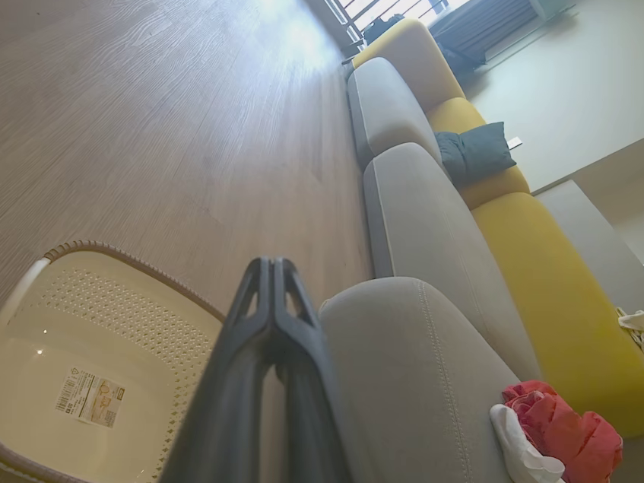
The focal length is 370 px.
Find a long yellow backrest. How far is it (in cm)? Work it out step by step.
Location: (558, 297)
Edge pixels: (491, 199), (639, 436)
Span in pixels = √((639 − 491)² + (436 − 199)²) = 279 px
Real span ≈ 108.5 cm
Distance = focal length × real span ÷ span in pixels = 370 × 108.5 ÷ 279 = 143.9 cm
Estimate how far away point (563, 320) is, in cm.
132.1
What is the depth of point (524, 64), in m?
2.832
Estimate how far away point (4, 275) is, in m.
0.466
